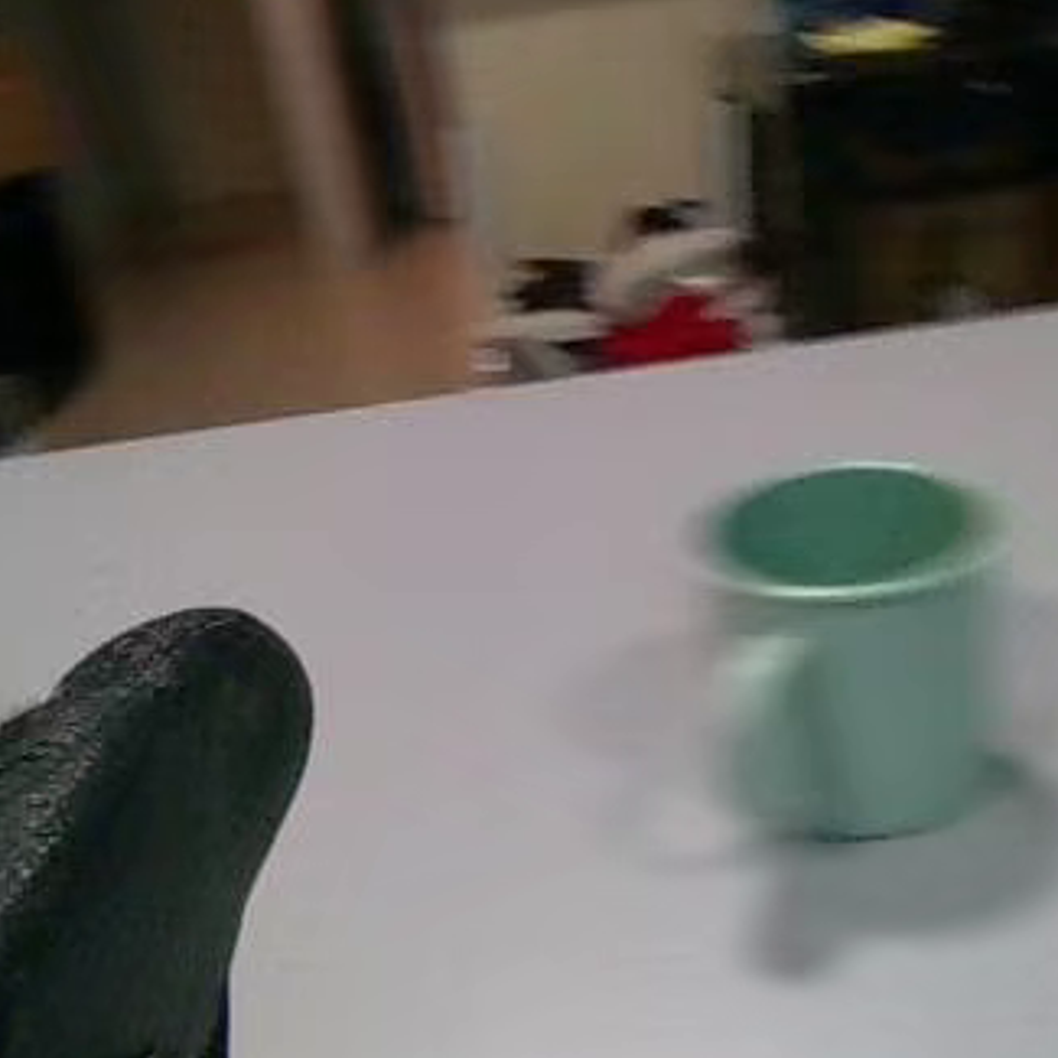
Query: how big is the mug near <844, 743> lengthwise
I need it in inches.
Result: ~4.2 in
